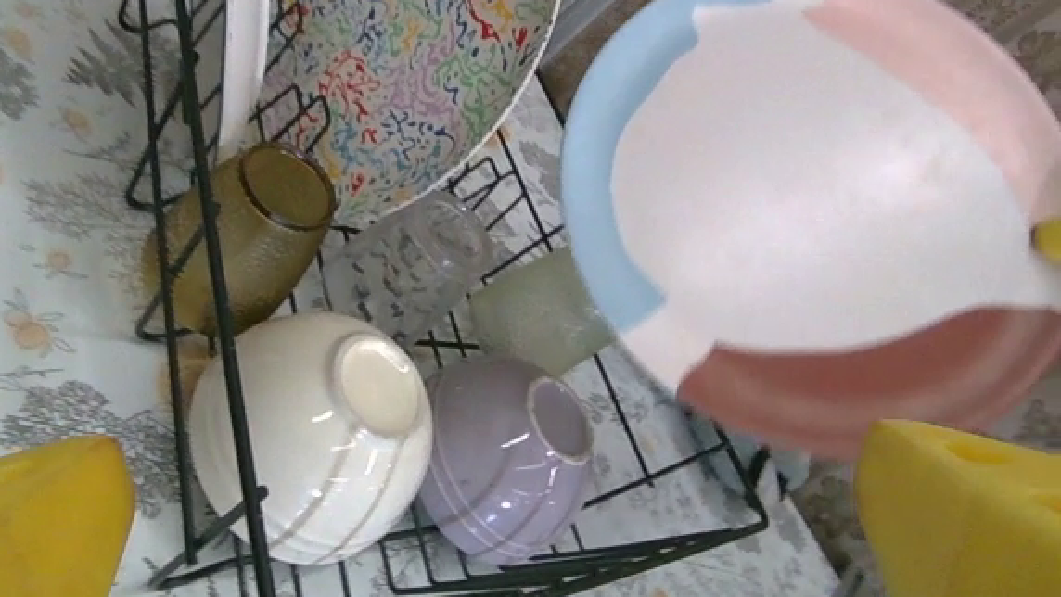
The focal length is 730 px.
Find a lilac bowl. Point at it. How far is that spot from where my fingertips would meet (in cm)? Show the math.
Where the fingertips would meet: pixel (487, 463), depth: about 9.4 cm
Lilac bowl: pixel (507, 481), depth: about 36.0 cm
Forward = object depth - fingertip depth = 36.0 - 9.4 = 26.6 cm
Right of the fingertips: about 1.5 cm
Down from the fingertips: about 10.6 cm
Straight-line distance = sqrt(forward^2 + right^2 + down^2) = sqrt(26.6^2 + 1.5^2 + 10.6^2) = 28.7 cm
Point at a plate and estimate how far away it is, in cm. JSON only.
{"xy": [811, 165], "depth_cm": 36.4}
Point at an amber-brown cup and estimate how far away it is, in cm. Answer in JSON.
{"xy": [275, 197], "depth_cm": 31.5}
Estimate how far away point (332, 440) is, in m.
0.29
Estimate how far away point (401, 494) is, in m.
0.31
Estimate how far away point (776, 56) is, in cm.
38.0
